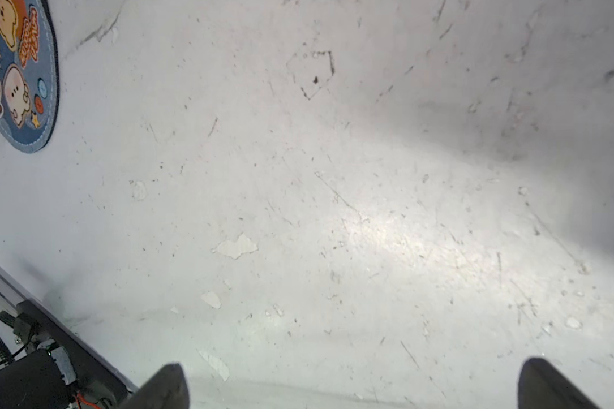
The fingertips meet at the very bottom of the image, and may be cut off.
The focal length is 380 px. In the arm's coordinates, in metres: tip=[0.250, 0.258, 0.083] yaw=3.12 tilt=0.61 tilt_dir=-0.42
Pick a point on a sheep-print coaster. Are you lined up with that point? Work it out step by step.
Sheep-print coaster: pixel (7, 35)
Going straight down, the gripper lands at: (445, 269)
Gap right in the image ≈ -0.363 m
Gap up in the image ≈ 0.095 m
Image right, in the arm's axes = (cos(yaw), sin(yaw)) = (cos(3.12), sin(3.12)) = (-1.000, 0.022)
Image up, in the arm's axes = (-sin(yaw), cos(yaw)) = (-0.022, -1.000)
Move = gap right × image right + gap up × image up = -0.363 × (-1.000, 0.022) + 0.095 × (-0.022, -1.000) = (0.361, -0.103) m
Goal = tip + move = (0.250, 0.258) + (0.361, -0.103) = (0.611, 0.155) m
Length of the move = √(0.361² + (-0.103)²) = 0.375 m
Lined up (within 0.02 m)? 0.375 ≥ 0.02, so no
